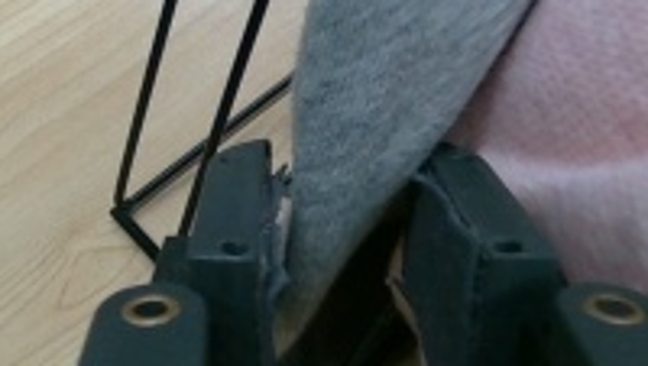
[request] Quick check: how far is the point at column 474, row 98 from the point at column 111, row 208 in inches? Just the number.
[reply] 6.4
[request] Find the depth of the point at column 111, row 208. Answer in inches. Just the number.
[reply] 9.1
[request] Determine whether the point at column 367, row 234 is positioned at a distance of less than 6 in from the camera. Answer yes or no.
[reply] yes
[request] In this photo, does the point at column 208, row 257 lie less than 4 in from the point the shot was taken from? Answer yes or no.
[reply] yes
